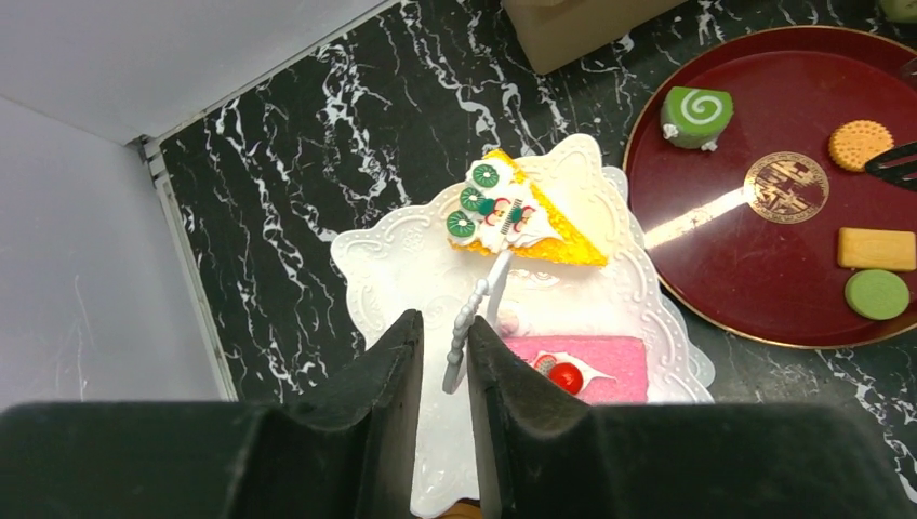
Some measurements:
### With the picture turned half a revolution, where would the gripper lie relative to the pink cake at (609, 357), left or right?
Right.

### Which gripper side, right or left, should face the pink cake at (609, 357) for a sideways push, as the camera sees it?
Right.

